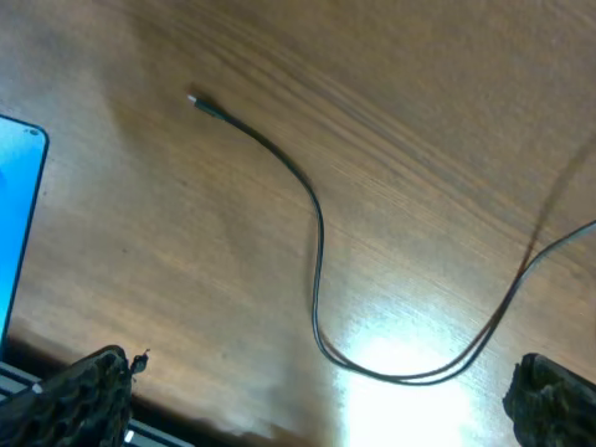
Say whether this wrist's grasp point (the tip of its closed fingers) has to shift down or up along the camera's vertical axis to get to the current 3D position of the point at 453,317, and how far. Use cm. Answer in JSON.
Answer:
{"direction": "down", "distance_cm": 5.4}

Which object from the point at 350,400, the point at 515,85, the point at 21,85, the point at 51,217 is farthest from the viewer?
the point at 350,400

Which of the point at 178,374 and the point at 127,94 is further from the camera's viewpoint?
the point at 178,374

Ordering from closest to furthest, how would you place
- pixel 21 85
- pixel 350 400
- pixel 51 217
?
pixel 21 85
pixel 51 217
pixel 350 400

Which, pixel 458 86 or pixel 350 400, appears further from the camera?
pixel 350 400

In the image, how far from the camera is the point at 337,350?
15.21 inches

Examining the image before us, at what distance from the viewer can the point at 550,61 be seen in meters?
0.315

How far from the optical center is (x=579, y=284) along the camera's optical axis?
0.358 meters

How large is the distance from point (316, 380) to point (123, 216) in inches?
9.28

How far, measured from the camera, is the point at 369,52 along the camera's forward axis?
321mm

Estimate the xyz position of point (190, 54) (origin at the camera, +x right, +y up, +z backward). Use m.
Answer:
(-0.086, 0.136, -0.329)

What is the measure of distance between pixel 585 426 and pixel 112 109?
36.7 centimetres

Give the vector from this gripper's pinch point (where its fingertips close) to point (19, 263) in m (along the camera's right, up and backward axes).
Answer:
(-0.183, 0.009, -0.173)

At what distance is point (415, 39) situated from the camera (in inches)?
12.48

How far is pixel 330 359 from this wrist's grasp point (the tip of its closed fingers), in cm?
30.6

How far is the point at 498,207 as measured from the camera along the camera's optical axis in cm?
34.5

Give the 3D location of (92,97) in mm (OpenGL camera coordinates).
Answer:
(-168, 104, -342)

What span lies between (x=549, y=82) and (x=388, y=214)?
0.173 metres

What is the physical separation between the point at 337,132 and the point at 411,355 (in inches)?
8.81

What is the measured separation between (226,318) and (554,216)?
31.4 centimetres

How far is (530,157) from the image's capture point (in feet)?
1.093

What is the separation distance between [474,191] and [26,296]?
418 mm

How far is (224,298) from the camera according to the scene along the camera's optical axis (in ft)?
1.241

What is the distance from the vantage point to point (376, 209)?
1.152 feet

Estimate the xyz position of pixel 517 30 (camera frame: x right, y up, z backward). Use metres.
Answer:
(0.177, 0.156, -0.311)

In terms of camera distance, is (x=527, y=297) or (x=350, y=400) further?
(x=350, y=400)

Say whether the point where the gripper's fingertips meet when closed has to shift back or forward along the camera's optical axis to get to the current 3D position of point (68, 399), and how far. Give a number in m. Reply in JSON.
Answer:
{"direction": "back", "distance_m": 0.019}
